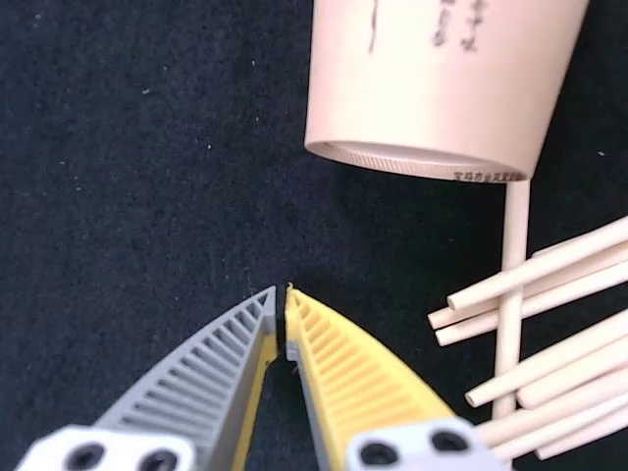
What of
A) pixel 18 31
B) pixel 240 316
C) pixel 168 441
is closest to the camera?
pixel 168 441

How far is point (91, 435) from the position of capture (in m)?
0.077

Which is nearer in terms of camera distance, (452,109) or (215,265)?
(452,109)

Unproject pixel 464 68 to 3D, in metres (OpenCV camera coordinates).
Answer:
(0.033, -0.037, 0.097)

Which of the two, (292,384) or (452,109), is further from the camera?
(292,384)

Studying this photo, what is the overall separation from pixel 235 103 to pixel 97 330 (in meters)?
0.098

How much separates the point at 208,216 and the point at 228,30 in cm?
7.0

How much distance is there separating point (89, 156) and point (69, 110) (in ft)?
0.068

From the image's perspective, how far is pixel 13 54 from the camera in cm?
17.5

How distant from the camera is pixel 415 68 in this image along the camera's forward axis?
0.099 meters

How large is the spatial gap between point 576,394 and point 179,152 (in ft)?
0.511

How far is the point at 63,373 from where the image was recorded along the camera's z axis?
164mm

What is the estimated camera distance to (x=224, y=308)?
0.160 metres

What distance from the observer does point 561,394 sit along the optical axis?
0.454 ft

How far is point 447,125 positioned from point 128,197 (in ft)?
0.397

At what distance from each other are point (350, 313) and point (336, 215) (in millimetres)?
36

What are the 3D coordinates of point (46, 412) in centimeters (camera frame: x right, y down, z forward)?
(-9.9, 6.4, 16.4)

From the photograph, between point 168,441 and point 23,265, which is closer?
point 168,441

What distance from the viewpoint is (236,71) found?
0.542 feet

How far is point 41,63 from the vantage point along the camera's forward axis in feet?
0.575

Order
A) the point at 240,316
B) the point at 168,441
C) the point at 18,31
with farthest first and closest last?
1. the point at 18,31
2. the point at 240,316
3. the point at 168,441

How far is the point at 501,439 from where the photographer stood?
140 mm

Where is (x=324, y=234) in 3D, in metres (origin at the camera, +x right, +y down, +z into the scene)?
(0.004, -0.002, 0.160)
